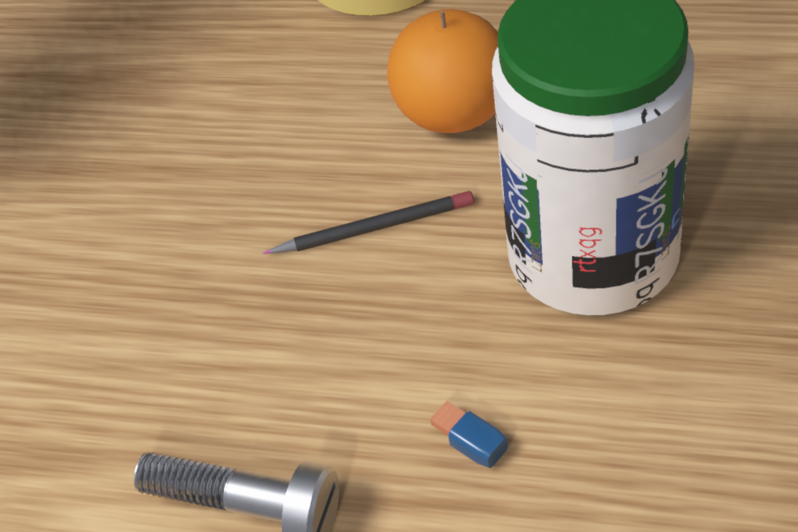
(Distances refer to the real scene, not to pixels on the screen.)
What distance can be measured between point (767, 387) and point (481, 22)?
0.25 m

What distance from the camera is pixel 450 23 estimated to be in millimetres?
693

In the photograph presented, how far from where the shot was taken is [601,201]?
0.56 metres

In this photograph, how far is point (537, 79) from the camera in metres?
0.53

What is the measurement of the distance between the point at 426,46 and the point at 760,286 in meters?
0.22

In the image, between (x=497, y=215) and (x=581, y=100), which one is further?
(x=497, y=215)

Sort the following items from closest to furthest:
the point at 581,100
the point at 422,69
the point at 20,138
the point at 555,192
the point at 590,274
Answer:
the point at 581,100
the point at 555,192
the point at 590,274
the point at 422,69
the point at 20,138

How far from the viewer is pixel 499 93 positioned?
555 mm

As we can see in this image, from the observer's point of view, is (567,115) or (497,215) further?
(497,215)

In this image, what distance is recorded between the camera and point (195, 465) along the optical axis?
0.58 meters

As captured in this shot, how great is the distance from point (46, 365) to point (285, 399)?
0.436 ft

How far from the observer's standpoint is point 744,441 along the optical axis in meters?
0.58

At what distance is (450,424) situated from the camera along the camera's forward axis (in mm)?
594

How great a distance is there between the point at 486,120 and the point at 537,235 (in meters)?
0.14

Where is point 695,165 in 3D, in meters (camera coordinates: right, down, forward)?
(0.163, -0.055, 0.693)

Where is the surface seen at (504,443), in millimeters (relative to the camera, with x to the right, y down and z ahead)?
(49, 82, 587)

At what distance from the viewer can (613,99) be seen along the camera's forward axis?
0.52 m

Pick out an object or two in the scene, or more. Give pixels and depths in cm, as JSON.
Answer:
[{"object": "plug", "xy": [470, 435], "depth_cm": 58.6}, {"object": "bolt", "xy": [245, 490], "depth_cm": 56.5}]
